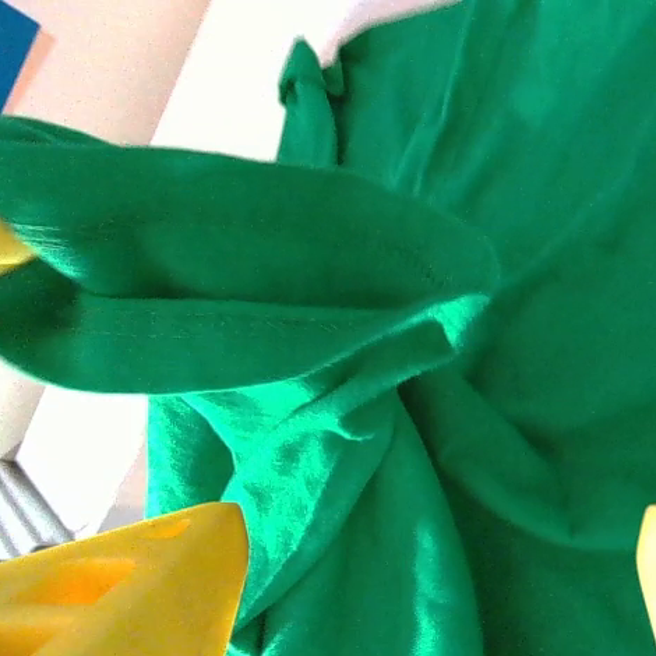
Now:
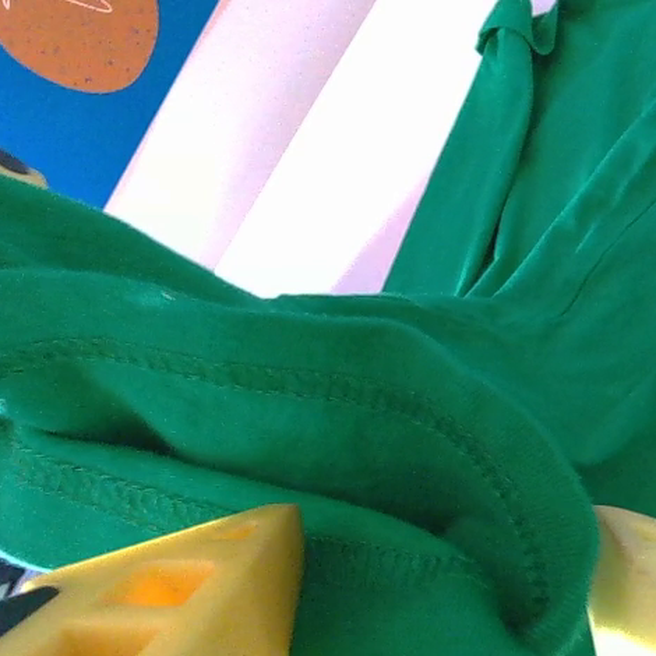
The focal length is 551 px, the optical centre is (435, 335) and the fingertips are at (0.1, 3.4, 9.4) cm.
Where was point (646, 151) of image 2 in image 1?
[430, 146]
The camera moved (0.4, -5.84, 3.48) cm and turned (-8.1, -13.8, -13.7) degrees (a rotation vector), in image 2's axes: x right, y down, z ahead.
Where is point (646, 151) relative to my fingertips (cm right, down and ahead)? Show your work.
Match in image 1: (430, 146)
Lens distortion: small
With the camera's turn undone = (430, 146) rotated by (8.1, 13.8, 13.7) degrees = (628, 66)
Parallax in y = 66 - 151 = -85 px
Pixels from centre = 66 - 335 = -269 px
Depth = (focal length · move down - pixels from centre · move ahead) / parallax = (551 · (-5.84) - (-269) · 3.48) / (-85) = (-3217.84 - (-936.12)) / (-85) = -2281.72 / (-85) = 26.8 cm
Right of the camera = (x - centre x) · depth / focal length = (646 - 435) · 26.8 / 551 = 10.3 cm
Down from the camera = (y - centre y) · depth / focal length = (151 - 335) · 26.8 / 551 = -8.9 cm
Offset = (right, down, depth) - fingertips = (10.3, -8.9, 26.8) - (0.1, 3.4, 9.4) = (10.2, -12.3, 17.4) cm
Would the fingertips close on that exact spot? no
